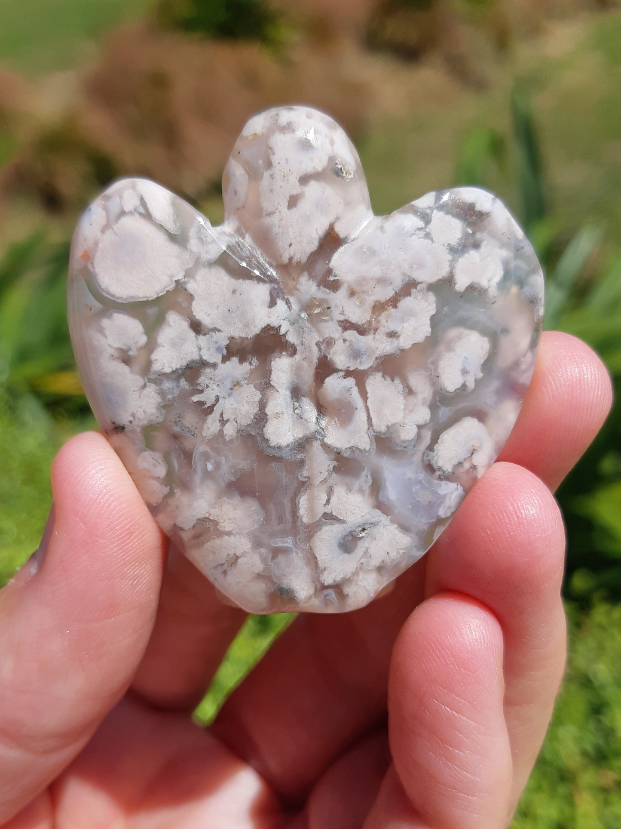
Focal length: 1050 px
Operator: How wide does the hand have to open to take the polished agate stone at (304, 360), in inches?
Robot: ~2.4 in.
Operator: How far back from the lens is the polished agate stone at (304, 360), in inches?
Robot: ~5.5 in.
